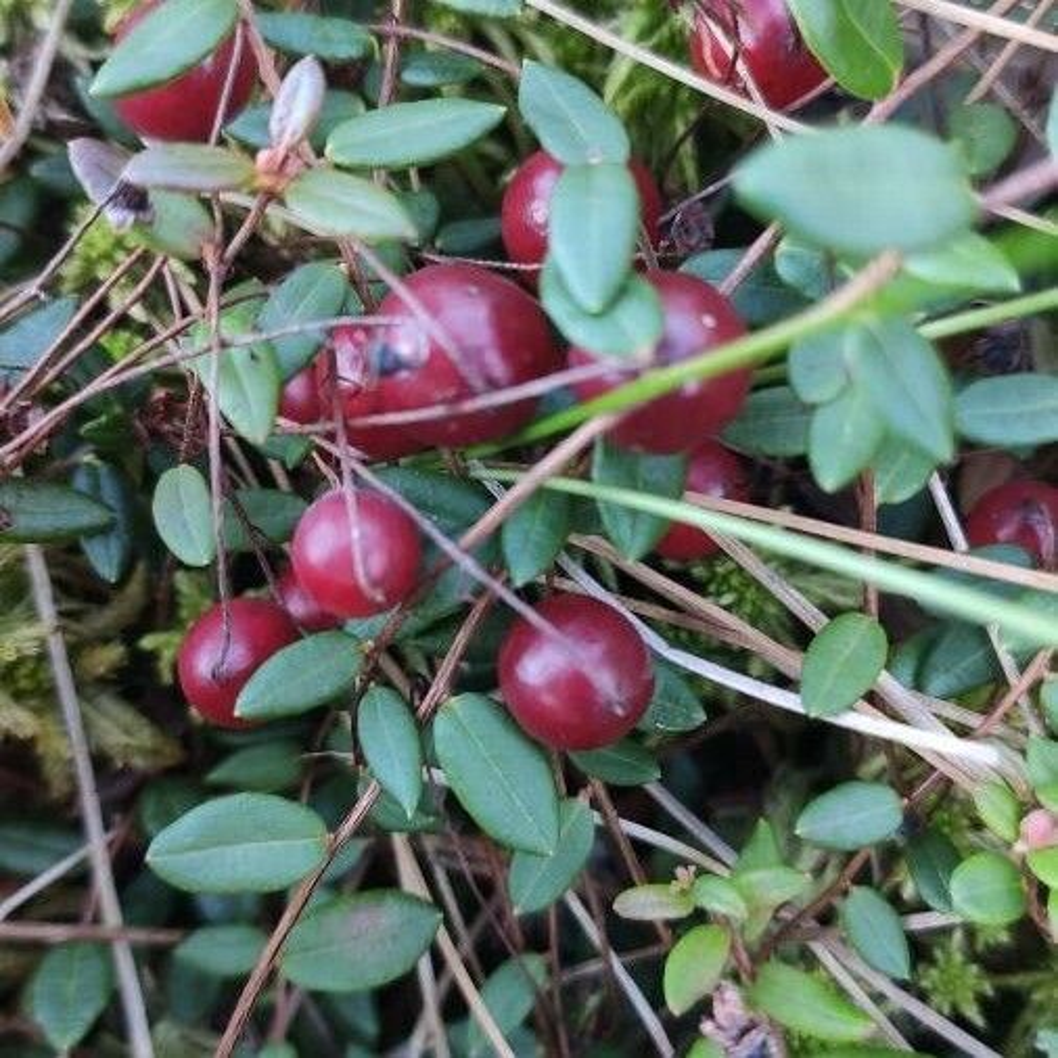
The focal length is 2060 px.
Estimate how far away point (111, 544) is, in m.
0.181
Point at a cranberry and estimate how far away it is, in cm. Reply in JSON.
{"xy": [473, 358], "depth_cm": 13.5}
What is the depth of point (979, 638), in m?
0.166
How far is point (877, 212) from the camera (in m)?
0.111
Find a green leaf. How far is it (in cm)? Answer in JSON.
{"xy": [860, 189], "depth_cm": 11.2}
